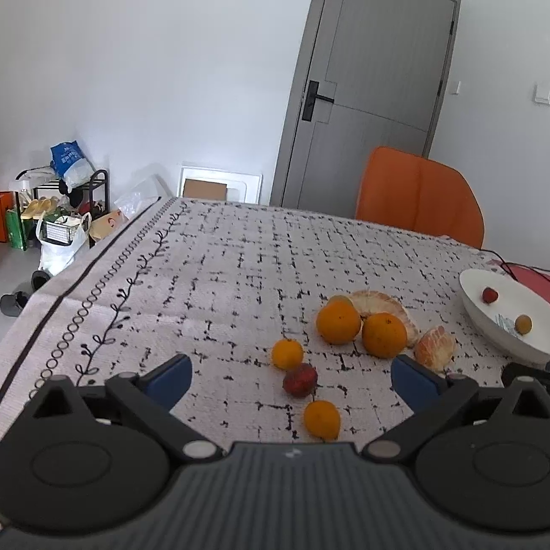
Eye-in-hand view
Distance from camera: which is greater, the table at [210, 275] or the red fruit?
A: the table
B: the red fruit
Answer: A
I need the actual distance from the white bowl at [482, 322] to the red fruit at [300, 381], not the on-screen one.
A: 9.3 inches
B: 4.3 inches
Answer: A
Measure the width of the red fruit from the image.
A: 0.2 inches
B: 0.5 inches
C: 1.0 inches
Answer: C
